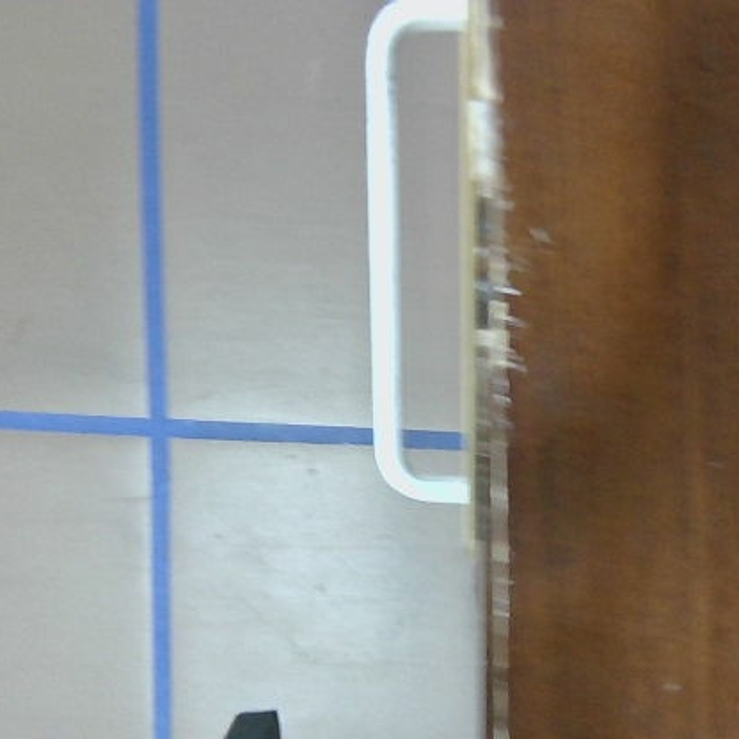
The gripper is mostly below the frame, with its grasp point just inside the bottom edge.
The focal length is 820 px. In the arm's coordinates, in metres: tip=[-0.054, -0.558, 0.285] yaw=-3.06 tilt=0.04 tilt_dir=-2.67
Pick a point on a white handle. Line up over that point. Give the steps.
White handle: at (384, 409)
Spot straight below the gripper: (499, 601)
Offset right in the image ≈ -0.047 m
Offset up in the image ≈ 0.041 m
Image right, in the arm's axes = (cos(yaw), sin(yaw)) = (cos(-3.06), sin(-3.06)) = (-0.997, -0.082)
Image up, in the arm's axes = (-sin(yaw), cos(yaw)) = (0.082, -0.997)
Move = offset right * image right + offset up * image up = -0.047 * (-0.997, -0.082) + 0.041 * (0.082, -0.997) = (0.050, -0.037) m
Target = tip + move = (-0.054, -0.558) + (0.050, -0.037) = (-0.004, -0.595) m
Distance to move = sqrt(0.050^2 + (-0.037)^2) = 0.062 m
Already lined up (within 0.02 m)? 0.062 >= 0.02, so no
